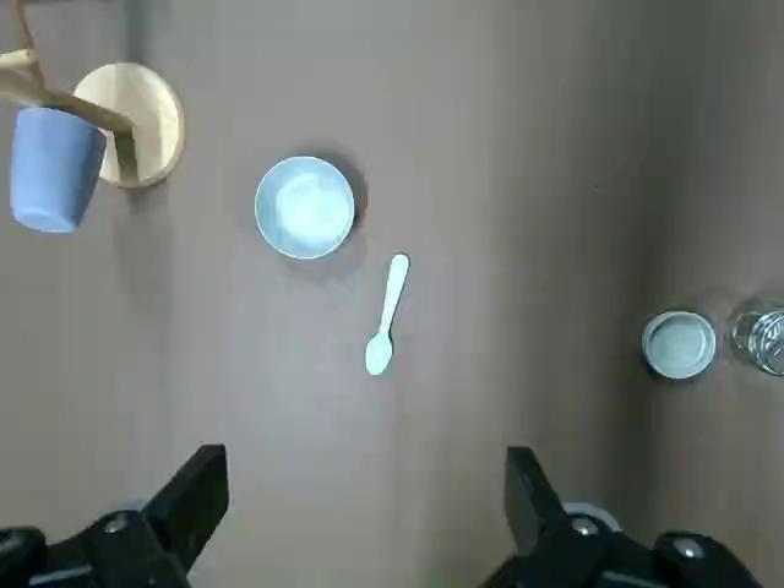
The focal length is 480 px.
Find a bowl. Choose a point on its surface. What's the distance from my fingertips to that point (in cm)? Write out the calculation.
Where the fingertips would meet: pixel (369, 455), depth: about 15.6 cm
Bowl: pixel (306, 205), depth: about 60.0 cm
Ahead = object depth - fingertip depth = 60.0 - 15.6 = 44.4 cm
Right of the fingertips: about -10.2 cm
Down from the fingertips: about -17.1 cm
Straight-line distance = sqrt(ahead^2 + right^2 + down^2) = sqrt(44.4^2 + (-10.2)^2 + (-17.1)^2) = 48.7 cm
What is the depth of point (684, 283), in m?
0.591
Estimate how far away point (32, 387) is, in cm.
66.8
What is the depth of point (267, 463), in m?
0.662
